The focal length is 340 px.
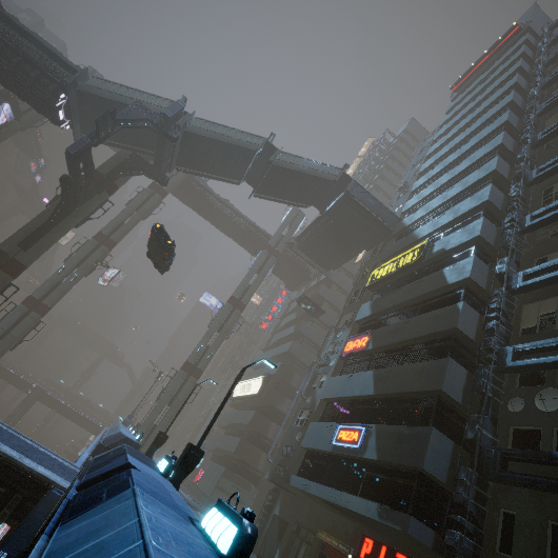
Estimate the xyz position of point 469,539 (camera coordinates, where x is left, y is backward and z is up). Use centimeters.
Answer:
(-568, -1001, -780)

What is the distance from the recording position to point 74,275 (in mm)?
33161

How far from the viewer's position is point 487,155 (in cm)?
2319

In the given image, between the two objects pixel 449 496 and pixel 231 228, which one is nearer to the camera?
pixel 449 496

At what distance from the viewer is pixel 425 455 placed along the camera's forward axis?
38.3 ft

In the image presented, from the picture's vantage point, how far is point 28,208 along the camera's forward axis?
71.2 metres

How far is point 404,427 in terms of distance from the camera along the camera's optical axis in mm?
13297

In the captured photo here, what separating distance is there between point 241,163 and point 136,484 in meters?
27.0

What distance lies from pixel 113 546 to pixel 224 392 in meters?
65.3

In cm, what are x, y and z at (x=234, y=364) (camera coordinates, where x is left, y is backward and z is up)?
(907, -6766, -1740)

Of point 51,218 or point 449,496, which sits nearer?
point 449,496

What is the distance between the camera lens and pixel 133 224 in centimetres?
3743

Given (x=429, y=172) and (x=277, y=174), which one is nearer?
(x=277, y=174)

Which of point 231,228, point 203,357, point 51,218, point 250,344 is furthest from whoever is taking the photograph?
point 250,344

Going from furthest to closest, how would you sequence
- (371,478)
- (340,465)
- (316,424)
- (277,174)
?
(277,174) > (316,424) > (340,465) > (371,478)

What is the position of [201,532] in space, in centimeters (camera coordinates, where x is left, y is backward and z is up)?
(101, -431, -330)

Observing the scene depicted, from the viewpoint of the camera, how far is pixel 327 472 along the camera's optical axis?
15.9 meters

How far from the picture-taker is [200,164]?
28481 millimetres

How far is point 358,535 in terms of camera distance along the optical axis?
616 inches

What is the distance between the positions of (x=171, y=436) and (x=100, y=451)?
197 feet

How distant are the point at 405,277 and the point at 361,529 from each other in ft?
46.7

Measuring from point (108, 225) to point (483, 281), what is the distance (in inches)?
1380

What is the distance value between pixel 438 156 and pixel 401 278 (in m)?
15.5
